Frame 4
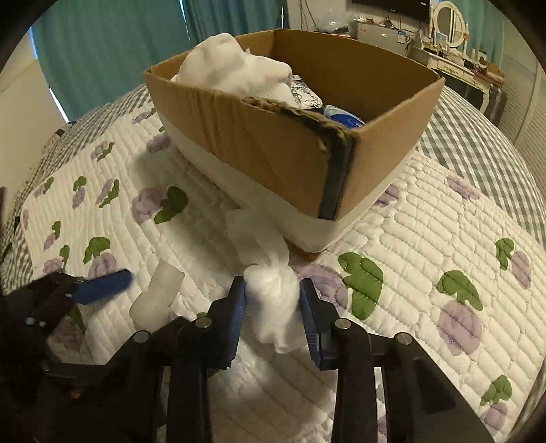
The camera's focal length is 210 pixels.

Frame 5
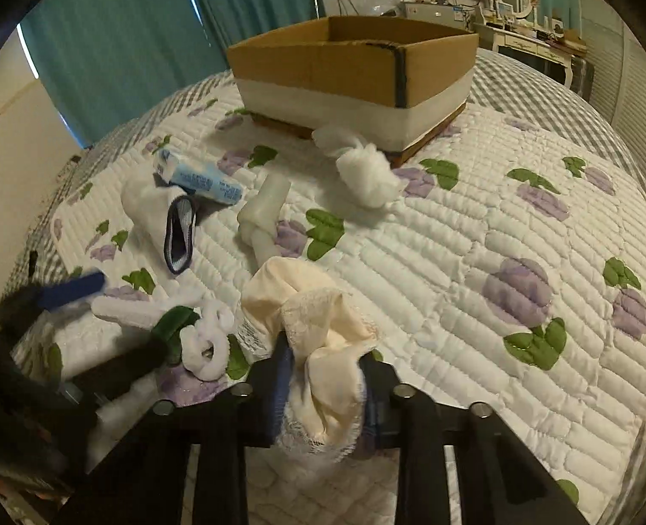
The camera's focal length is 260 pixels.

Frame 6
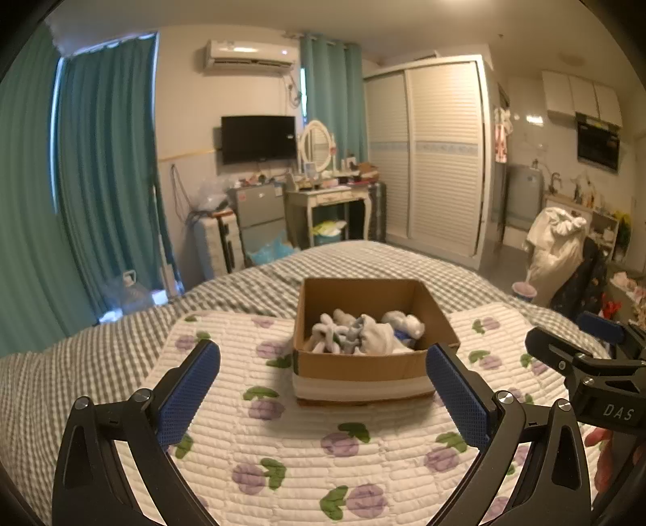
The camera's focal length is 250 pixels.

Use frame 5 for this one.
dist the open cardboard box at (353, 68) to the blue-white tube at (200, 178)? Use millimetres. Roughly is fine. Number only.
142
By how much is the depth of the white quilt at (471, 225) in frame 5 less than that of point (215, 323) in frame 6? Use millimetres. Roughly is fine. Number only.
302
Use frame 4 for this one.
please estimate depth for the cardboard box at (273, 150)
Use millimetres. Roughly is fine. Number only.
78
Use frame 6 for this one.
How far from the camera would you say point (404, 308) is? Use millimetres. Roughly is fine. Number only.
461
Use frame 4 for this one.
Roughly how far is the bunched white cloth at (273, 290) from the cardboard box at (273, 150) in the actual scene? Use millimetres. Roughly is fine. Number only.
69
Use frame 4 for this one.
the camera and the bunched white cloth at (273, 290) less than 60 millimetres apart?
no
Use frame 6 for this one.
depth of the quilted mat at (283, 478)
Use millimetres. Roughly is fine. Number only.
222
